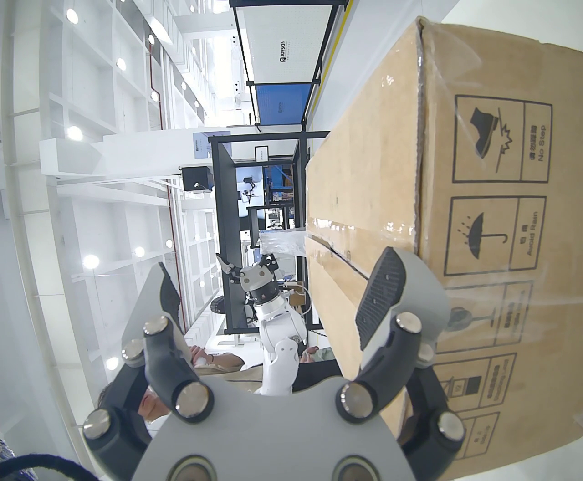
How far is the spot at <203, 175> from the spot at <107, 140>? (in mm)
Roughly 1330 mm
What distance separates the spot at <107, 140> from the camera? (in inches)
Roughly 110.6 in
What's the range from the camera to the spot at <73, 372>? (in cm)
Roughly 234.9 cm
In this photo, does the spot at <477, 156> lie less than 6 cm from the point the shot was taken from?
No
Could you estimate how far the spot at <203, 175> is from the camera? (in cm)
Roughly 301.5 cm
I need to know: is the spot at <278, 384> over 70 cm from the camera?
No
